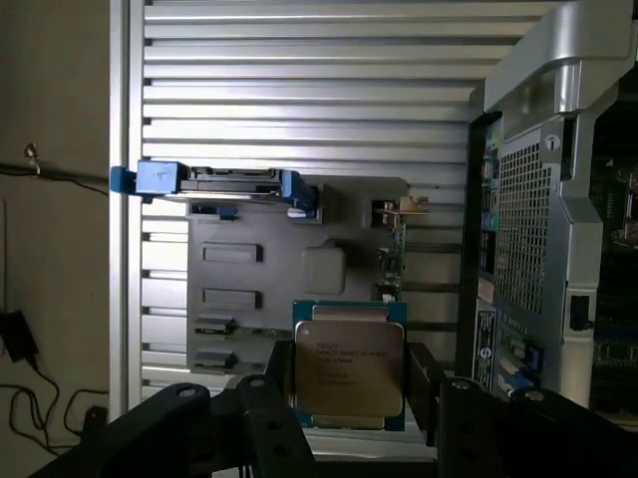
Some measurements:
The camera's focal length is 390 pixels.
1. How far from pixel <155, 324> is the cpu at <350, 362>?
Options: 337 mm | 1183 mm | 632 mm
337 mm
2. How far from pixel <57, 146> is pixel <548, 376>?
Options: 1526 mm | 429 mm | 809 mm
1526 mm
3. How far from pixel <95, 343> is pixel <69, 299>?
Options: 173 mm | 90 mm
173 mm
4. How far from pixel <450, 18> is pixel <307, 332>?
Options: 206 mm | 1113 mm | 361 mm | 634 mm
361 mm
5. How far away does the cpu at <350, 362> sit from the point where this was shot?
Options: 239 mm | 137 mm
137 mm
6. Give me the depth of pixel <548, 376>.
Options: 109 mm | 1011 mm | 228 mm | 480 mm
228 mm
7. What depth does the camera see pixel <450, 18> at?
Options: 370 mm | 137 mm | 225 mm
370 mm
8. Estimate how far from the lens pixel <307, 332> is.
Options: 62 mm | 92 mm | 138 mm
138 mm
